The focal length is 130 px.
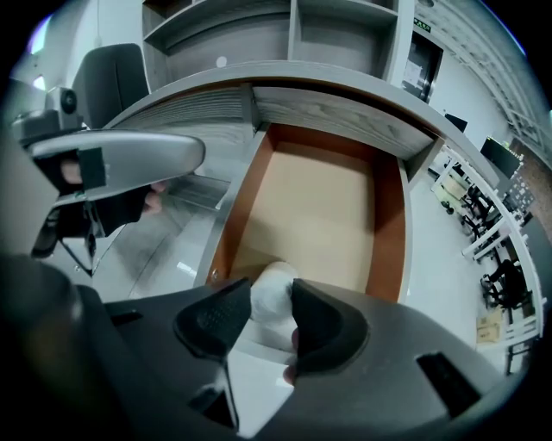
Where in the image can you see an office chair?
[108,82]

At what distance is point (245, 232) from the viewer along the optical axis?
0.559ft

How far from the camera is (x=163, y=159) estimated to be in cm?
5.8

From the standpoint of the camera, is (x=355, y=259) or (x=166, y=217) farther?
(x=166, y=217)

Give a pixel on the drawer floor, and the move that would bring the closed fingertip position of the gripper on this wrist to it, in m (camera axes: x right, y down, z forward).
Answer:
(319, 208), offset (0.069, -0.067, 0.065)

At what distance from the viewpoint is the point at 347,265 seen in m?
0.147

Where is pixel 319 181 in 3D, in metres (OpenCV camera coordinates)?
(0.068, -0.055, 0.184)

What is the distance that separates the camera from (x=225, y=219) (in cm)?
11.7

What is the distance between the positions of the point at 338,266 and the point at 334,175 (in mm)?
134

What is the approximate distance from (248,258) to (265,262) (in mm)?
22

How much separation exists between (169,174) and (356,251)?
8.10 inches

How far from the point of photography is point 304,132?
0.604 ft

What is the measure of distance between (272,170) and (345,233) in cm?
14.0

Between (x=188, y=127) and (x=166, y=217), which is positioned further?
(x=166, y=217)

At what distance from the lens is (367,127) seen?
0.361 ft

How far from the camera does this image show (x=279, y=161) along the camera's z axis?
7.85 inches

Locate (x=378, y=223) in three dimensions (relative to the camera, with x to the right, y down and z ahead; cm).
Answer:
(14.3, 0.7, 15.0)

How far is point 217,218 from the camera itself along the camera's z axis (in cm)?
11.7

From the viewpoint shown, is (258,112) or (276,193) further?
(276,193)
